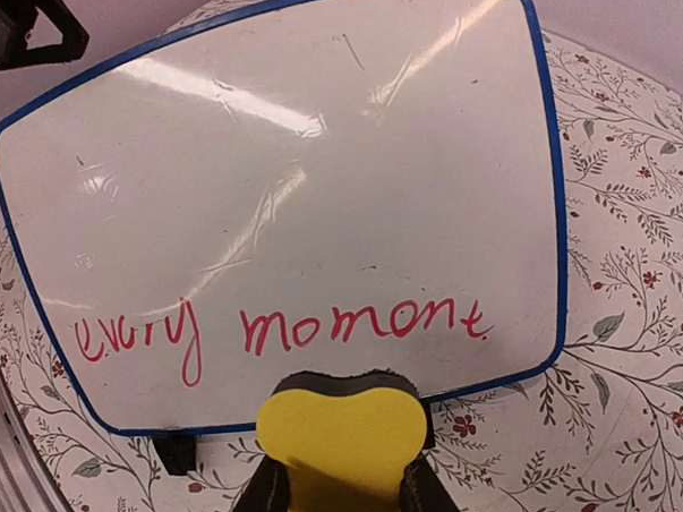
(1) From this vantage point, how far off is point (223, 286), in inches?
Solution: I'd estimate 7.3 inches.
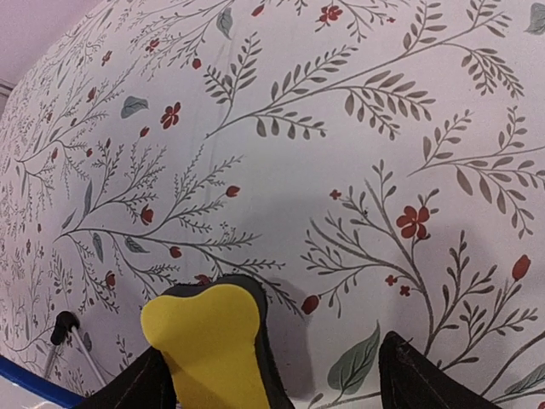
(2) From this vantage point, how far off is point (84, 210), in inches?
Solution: I'd estimate 7.3 inches.
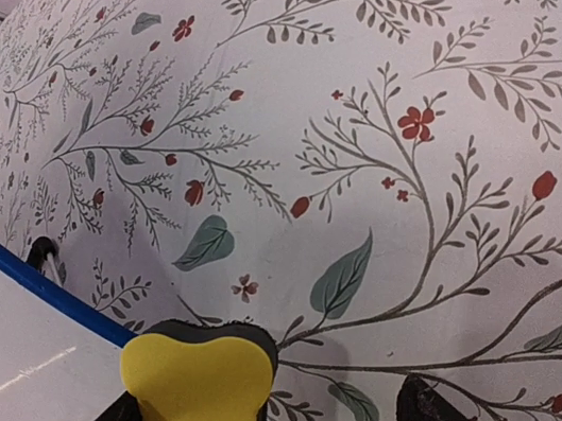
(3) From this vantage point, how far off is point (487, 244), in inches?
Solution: I'd estimate 3.9 inches.
